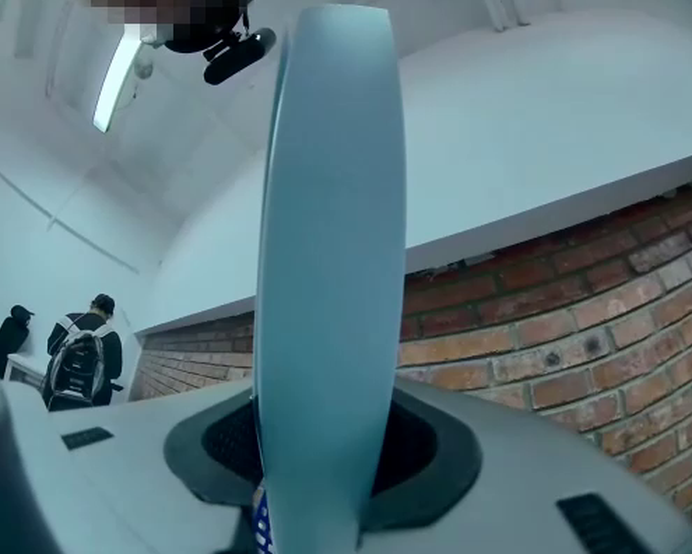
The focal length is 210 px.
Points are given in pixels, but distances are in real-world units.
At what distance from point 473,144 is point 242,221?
0.98 metres

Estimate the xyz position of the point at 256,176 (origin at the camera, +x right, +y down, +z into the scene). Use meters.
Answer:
(-0.582, -0.663, 1.241)

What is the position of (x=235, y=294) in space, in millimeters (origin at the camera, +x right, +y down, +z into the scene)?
(-376, 61, 666)

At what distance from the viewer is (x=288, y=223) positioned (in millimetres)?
66

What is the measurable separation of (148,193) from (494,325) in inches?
140.51

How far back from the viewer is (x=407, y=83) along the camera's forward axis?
30.63 inches

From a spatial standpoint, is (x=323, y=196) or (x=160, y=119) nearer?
(x=323, y=196)

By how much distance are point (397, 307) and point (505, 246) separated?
489mm

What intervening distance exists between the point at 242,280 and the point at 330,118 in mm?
713

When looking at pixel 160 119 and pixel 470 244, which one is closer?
pixel 470 244

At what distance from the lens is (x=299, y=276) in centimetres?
6.8

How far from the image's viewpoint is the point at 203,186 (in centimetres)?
206.2

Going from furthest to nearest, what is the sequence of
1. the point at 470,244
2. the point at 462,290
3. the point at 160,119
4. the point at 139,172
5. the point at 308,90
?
the point at 139,172
the point at 160,119
the point at 462,290
the point at 470,244
the point at 308,90

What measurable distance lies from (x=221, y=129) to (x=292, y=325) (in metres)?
2.31

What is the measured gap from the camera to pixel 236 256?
79.9 cm

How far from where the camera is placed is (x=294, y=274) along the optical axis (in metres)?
0.07

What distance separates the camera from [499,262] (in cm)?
41.4

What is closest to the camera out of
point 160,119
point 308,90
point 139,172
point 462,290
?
point 308,90

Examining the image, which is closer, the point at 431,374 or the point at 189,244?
the point at 431,374

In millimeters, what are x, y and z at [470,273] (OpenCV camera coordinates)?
(278, -7, 442)

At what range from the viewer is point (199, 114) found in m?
1.36

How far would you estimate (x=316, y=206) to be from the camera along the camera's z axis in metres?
0.07

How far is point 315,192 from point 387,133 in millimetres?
37
